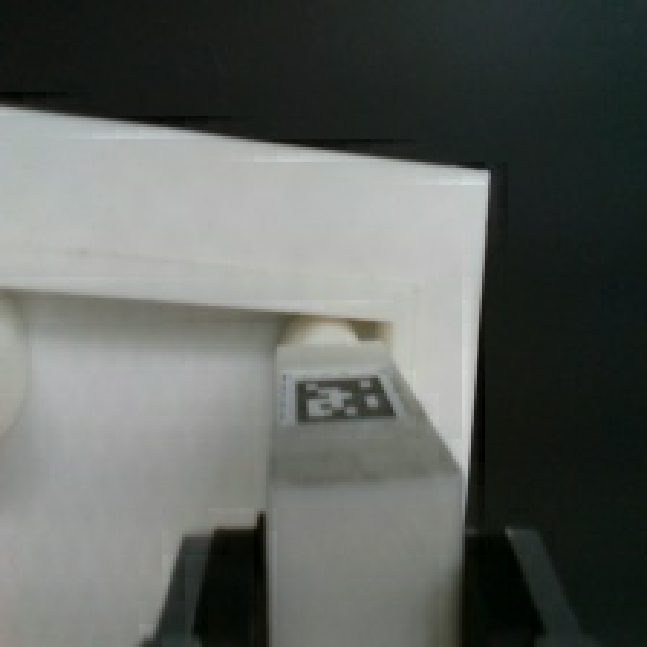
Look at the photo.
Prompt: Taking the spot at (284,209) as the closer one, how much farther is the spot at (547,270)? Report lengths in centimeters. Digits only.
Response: 4.1

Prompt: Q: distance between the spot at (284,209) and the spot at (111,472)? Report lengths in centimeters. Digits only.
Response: 8.4

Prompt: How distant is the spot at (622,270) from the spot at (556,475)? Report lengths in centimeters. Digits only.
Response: 5.1

